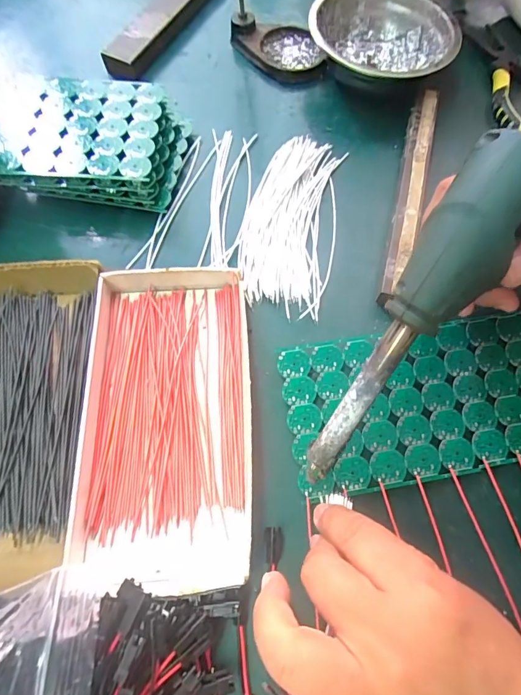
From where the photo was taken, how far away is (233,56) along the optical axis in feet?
1.26

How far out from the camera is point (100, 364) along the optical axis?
266 mm

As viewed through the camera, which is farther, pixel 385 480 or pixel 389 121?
pixel 389 121

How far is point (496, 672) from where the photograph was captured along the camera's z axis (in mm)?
137

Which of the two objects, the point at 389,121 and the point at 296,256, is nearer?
the point at 296,256

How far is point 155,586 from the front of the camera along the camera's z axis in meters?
0.21

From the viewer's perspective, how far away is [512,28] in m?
0.38

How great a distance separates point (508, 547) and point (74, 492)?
0.823ft

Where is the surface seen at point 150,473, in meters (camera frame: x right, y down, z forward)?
(-0.063, 0.075, 0.238)

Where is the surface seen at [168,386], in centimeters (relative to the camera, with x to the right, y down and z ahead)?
(-5.6, 2.5, 25.3)

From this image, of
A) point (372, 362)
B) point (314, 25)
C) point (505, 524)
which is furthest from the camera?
point (314, 25)

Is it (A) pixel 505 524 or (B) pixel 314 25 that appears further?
(B) pixel 314 25

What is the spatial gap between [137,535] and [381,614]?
14.0 cm

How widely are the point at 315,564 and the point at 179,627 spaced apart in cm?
7.8

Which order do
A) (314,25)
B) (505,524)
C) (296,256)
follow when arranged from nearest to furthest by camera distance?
(505,524), (296,256), (314,25)

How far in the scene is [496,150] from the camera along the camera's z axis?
15.5 cm

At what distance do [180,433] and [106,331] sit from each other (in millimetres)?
88

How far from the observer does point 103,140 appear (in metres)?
0.30

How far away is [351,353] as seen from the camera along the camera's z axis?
261 mm

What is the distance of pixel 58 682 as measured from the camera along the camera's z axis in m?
0.15

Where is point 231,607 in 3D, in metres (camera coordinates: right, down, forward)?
(-0.014, 0.132, 0.199)

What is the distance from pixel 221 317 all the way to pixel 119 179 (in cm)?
12.2

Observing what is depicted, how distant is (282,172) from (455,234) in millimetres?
195
